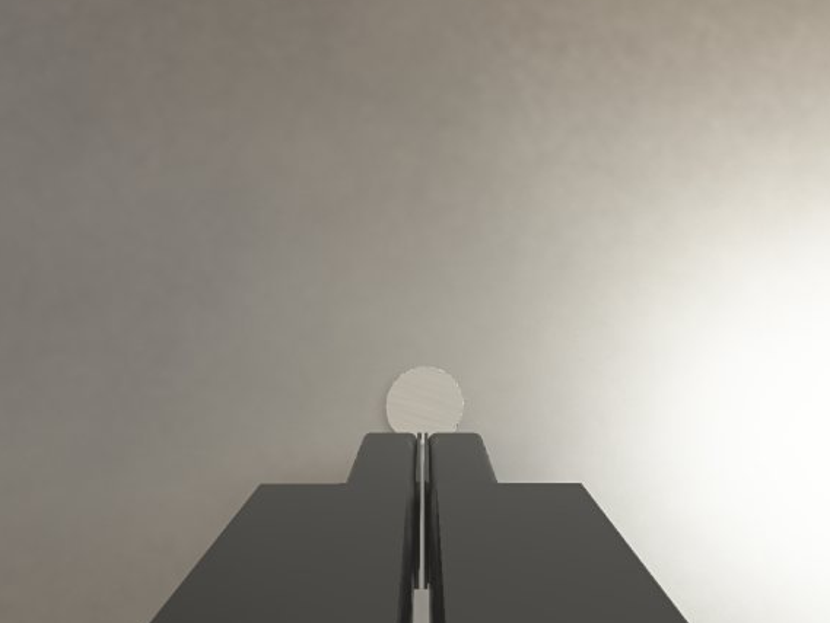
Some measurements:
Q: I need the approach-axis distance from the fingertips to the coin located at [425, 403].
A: ~4.0 cm
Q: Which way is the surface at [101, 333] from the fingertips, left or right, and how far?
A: 12.1 cm to the left
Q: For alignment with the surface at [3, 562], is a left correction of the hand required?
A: yes
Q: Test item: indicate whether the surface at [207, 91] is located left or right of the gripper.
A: left
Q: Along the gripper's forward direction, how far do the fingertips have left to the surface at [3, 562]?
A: ~4.1 cm
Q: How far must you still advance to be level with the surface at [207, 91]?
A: ~11.6 cm
